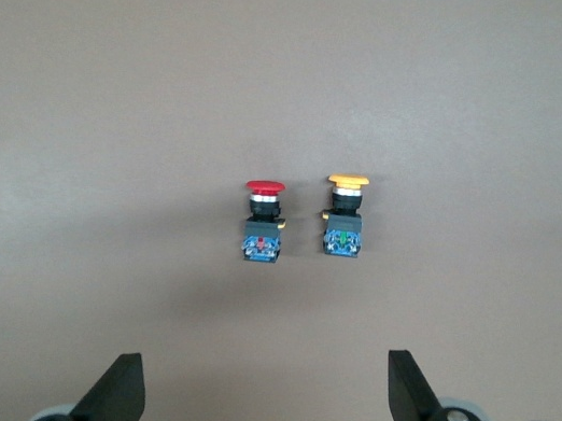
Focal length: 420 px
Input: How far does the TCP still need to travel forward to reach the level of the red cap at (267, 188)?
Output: 23.9cm.
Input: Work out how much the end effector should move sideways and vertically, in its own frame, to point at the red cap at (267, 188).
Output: 1.1cm to the left and 5.0cm up.
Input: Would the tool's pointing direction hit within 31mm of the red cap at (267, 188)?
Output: No.
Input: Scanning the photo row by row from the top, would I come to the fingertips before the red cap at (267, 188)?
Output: No.
